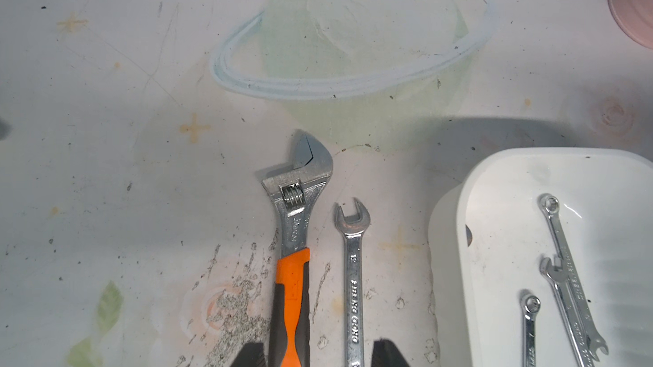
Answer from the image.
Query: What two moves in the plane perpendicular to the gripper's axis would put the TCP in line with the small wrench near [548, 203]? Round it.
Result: right by 19 centimeters, down by 5 centimeters
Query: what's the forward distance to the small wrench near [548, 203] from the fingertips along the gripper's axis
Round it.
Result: 15 centimeters
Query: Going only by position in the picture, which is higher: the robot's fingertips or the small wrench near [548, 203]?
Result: the small wrench near [548, 203]
